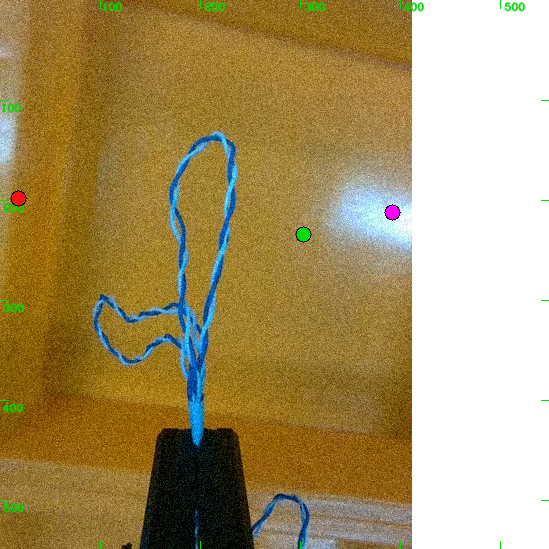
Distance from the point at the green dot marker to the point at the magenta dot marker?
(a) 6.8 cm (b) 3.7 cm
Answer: a
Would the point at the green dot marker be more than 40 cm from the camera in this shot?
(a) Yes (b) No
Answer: b
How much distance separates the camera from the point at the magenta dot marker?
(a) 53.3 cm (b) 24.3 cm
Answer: b
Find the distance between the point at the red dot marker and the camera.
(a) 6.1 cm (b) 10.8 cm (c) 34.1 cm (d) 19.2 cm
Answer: d
